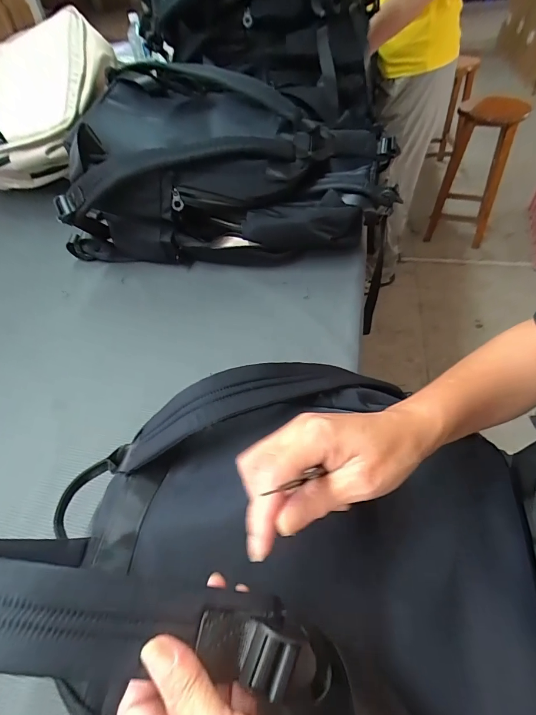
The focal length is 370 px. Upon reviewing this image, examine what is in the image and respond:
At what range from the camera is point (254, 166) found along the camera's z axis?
0.573 meters

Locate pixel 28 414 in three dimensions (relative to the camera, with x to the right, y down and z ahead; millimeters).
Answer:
(-315, 76, 483)

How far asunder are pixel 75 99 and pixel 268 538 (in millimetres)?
979

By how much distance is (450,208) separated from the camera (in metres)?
2.000

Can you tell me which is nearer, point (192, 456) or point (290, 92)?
point (192, 456)

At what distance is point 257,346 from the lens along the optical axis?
52.2 centimetres

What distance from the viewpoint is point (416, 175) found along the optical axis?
57.24 inches

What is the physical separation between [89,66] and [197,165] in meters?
0.596

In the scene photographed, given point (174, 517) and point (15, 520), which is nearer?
point (174, 517)

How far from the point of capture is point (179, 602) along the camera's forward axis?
0.196 metres

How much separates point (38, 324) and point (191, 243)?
278mm

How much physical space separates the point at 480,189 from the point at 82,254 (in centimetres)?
259.5

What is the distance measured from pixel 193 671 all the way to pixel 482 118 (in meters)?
2.023

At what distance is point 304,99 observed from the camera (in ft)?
2.628

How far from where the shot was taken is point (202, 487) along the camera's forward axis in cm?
32.7

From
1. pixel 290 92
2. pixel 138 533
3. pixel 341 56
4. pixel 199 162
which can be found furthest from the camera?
pixel 290 92

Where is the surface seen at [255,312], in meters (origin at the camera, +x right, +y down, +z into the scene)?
(-0.019, -0.067, 0.545)

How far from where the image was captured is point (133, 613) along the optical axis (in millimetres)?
189

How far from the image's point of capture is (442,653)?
251mm

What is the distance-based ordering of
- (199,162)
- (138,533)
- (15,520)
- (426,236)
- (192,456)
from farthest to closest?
(426,236)
(199,162)
(15,520)
(192,456)
(138,533)

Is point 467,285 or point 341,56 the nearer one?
point 341,56

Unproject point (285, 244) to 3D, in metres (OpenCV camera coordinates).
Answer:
(0.029, -0.182, 0.588)

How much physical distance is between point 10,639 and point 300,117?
0.787 meters
